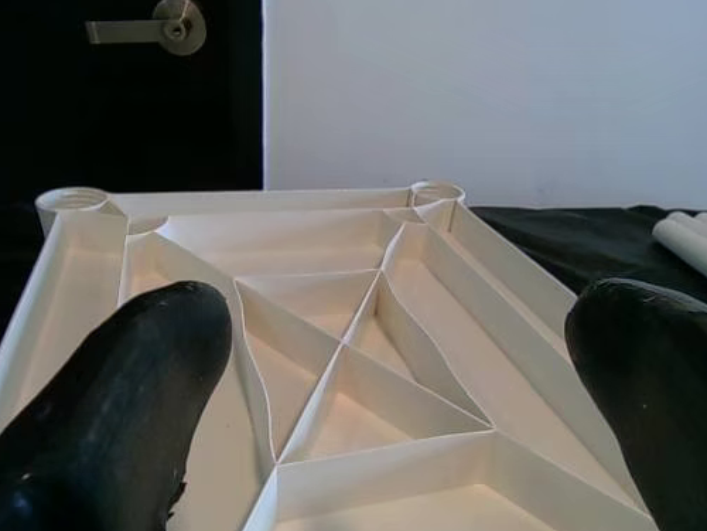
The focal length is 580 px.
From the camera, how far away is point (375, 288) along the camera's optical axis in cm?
38.2

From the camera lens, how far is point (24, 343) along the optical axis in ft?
0.94

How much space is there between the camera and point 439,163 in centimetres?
68.1

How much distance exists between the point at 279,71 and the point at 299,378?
0.41 m

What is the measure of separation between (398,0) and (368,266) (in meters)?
0.32

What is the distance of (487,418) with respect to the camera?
0.885ft

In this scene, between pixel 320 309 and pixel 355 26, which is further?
pixel 355 26

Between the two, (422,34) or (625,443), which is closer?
(625,443)

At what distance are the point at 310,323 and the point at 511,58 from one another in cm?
45.7

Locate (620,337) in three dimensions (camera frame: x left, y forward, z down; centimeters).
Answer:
(-4.0, 8.7, 1.1)

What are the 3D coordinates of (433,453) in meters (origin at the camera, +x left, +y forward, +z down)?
(-0.035, 0.251, 0.082)

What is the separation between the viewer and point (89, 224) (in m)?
0.42

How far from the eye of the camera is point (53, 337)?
0.30 meters

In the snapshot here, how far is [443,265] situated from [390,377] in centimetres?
16.8

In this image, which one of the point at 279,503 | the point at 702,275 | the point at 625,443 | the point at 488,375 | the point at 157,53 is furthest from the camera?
the point at 157,53

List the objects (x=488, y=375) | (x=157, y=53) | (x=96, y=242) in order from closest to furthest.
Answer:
(x=488, y=375) → (x=96, y=242) → (x=157, y=53)

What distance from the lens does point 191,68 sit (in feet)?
2.23

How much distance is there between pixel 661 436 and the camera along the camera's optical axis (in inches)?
3.02

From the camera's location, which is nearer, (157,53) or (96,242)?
(96,242)

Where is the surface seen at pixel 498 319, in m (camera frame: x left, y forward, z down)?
(-0.093, 0.371, 0.035)

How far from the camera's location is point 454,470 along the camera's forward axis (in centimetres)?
25.2

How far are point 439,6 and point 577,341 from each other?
58.2 cm

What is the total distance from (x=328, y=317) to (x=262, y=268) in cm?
8.4
